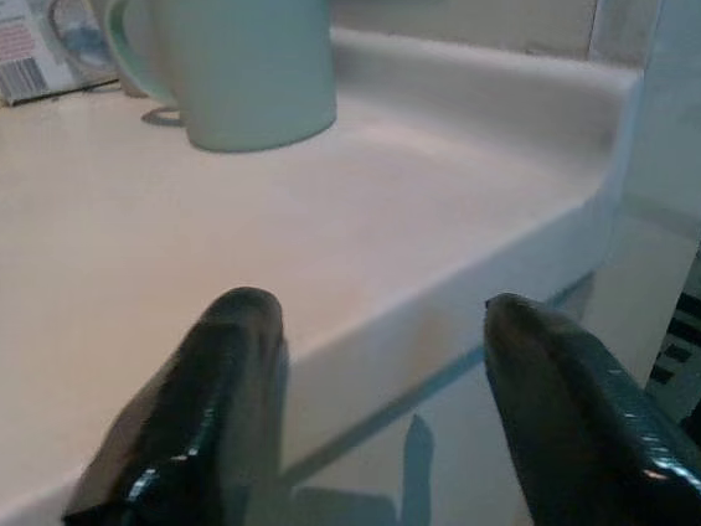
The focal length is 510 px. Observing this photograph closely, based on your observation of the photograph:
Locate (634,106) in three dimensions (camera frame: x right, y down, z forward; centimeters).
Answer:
(9.9, -5.5, 17.6)

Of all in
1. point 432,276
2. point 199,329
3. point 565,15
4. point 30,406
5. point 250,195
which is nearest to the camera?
point 199,329

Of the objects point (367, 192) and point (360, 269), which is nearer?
point (360, 269)

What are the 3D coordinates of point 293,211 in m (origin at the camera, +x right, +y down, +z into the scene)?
(-0.022, -0.019, 0.191)

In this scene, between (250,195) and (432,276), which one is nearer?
(432,276)

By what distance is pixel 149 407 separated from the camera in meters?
0.065

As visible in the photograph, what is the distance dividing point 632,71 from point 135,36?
29.3 centimetres

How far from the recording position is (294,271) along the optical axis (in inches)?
6.20

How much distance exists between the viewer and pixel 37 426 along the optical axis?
0.114 meters

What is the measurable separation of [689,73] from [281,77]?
163mm

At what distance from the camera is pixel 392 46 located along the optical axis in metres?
0.246

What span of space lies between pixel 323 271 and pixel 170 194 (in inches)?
3.82

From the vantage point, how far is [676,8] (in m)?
0.163

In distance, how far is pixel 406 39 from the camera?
242mm

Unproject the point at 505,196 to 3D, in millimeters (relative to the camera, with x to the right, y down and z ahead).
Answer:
(57, -24, 185)

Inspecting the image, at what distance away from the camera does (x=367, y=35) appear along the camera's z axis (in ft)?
0.861

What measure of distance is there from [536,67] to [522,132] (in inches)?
0.94

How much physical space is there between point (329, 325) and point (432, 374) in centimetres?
5.1

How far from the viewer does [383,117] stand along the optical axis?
256 millimetres

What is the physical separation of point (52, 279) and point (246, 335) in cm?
12.0

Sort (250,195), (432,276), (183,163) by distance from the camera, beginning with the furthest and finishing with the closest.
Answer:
(183,163), (250,195), (432,276)

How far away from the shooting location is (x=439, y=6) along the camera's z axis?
219mm

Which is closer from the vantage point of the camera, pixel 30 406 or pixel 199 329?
pixel 199 329
